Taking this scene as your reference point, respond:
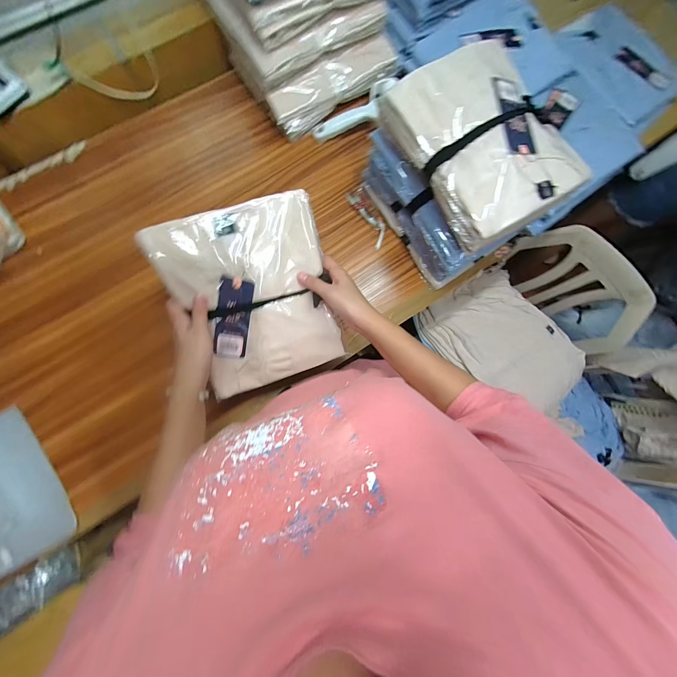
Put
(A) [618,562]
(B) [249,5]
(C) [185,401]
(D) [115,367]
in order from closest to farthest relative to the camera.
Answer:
(A) [618,562], (C) [185,401], (B) [249,5], (D) [115,367]

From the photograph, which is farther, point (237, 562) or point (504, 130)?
point (504, 130)

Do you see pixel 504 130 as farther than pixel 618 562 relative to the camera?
Yes

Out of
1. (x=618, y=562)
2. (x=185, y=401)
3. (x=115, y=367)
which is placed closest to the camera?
(x=618, y=562)

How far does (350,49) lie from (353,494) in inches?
28.54

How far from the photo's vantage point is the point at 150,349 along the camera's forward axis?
530 millimetres

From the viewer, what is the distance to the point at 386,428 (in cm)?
23.9

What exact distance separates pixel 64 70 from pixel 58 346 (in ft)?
1.482

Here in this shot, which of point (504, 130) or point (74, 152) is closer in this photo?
point (504, 130)

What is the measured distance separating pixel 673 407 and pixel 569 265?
52.4 cm

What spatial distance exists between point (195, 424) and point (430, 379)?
1.007 ft

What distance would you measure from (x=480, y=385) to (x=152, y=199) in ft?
2.161

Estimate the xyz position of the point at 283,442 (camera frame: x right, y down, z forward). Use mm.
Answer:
(-48, 89, 252)

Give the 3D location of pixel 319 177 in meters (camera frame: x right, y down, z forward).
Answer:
(-0.039, -0.326, 0.593)

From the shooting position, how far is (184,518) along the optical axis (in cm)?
21.4

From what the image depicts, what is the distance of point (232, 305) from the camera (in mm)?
405

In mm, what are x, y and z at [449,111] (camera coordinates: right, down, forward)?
(152, -310, 400)

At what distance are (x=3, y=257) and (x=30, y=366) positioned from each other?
19.7 centimetres

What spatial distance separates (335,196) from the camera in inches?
23.08

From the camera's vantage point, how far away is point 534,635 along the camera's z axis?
129 millimetres

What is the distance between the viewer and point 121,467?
0.511 m

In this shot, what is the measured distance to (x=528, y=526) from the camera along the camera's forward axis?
0.163 meters

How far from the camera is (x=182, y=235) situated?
36.5 cm
